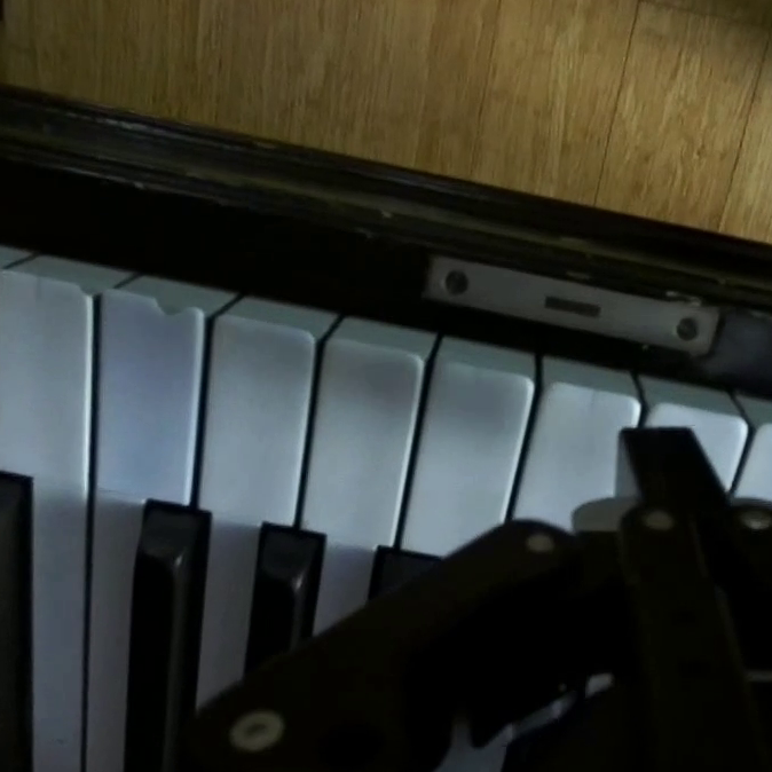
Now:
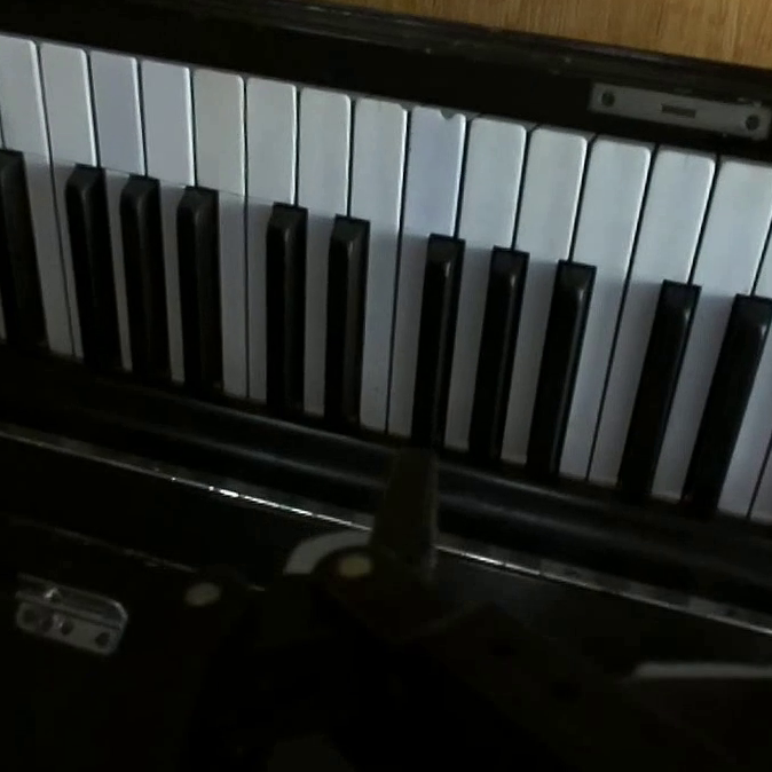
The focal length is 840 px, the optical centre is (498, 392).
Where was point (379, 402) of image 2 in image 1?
[68, 760]
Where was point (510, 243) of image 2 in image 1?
[292, 517]
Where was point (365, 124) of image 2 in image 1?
[14, 314]
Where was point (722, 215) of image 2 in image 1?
hidden
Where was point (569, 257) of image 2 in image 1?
[396, 541]
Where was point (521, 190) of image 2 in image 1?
[311, 429]
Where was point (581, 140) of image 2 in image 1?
[415, 347]
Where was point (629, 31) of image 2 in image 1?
[448, 116]
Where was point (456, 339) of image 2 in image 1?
[200, 667]
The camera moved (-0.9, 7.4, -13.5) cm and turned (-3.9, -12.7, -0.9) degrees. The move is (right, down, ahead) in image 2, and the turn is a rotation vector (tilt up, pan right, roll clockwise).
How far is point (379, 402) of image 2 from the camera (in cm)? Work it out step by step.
Match in image 1: (68, 760)
Lens distortion: small
Without the rotation = (68, 760) rotated by (3.9, 12.7, 0.9) degrees = (285, 663)
Parallax in y = 663 - 402 = 261 px
Pixels from centre = 663 - 392 = 271 px
Depth = (focal length · move down - pixels from centre · move ahead) / parallax = (840 · 7.4 - 271 · (-13.5)) / 261 = (6216 - (-3658.5)) / 261 = 9874.5 / 261 = 37.8 cm
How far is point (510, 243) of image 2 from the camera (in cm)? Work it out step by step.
Match in image 1: (292, 517)
Lens distortion: small
Without the rotation = (292, 517) rotated by (3.9, 12.7, 0.9) degrees = (482, 454)
Parallax in y = 454 - 243 = 211 px
Pixels from centre = 454 - 392 = 62 px
Depth = (focal length · move down - pixels from centre · move ahead) / parallax = (840 · 7.4 - 62 · (-13.5)) / 211 = (6216 - (-837)) / 211 = 7053 / 211 = 33.4 cm
